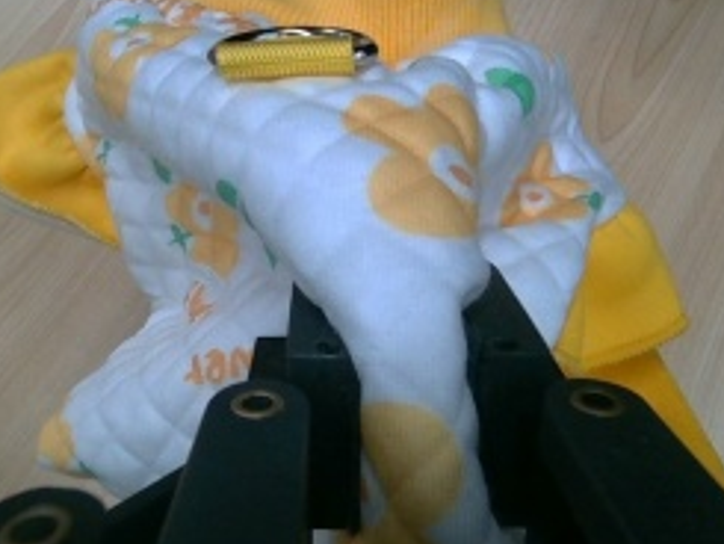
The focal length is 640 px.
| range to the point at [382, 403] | 8.2 centimetres |
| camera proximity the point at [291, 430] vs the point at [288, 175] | the point at [291, 430] |
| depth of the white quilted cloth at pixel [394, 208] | 8.8 centimetres |
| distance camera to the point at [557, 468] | 6.9 centimetres |
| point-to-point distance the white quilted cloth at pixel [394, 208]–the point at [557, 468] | 3.9 centimetres |
